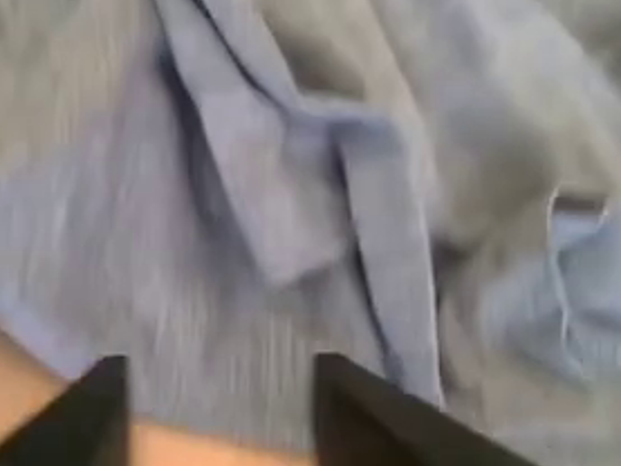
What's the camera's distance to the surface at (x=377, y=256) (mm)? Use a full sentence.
Along the camera's viewing axis, the surface at (x=377, y=256) is 200 mm out.
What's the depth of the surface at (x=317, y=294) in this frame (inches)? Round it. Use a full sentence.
The distance between the lens and the surface at (x=317, y=294) is 8 in.
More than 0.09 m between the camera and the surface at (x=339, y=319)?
yes
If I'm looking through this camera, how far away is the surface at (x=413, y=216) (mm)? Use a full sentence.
The camera sees the surface at (x=413, y=216) at a depth of 199 mm.
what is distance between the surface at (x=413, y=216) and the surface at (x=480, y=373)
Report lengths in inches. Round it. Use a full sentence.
The distance from the surface at (x=413, y=216) to the surface at (x=480, y=373) is 2 in.
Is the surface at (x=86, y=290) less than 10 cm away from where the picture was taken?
no
